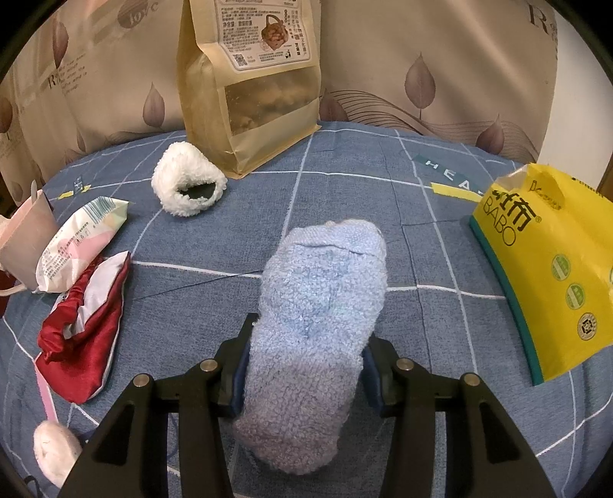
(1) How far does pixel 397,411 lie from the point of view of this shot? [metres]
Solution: 0.061
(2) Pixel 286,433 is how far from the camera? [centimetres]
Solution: 6.4
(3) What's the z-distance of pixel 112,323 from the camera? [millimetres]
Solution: 109
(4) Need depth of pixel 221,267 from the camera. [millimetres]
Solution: 149
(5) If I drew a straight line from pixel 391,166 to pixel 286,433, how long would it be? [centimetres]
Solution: 25.5
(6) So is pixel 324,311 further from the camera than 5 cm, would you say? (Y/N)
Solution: Y
